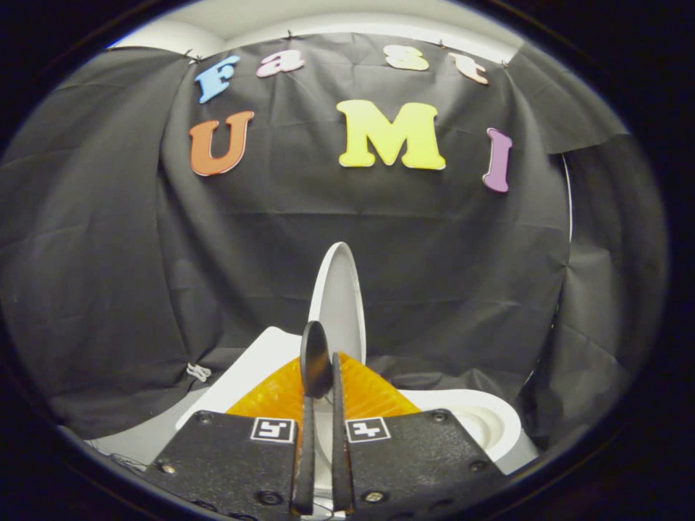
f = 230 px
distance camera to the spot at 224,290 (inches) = 39.2
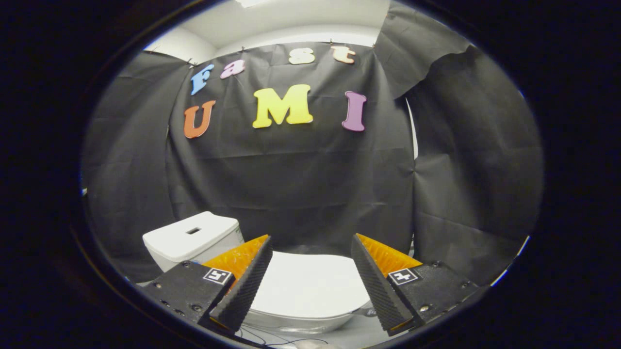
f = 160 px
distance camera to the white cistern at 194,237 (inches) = 12.4
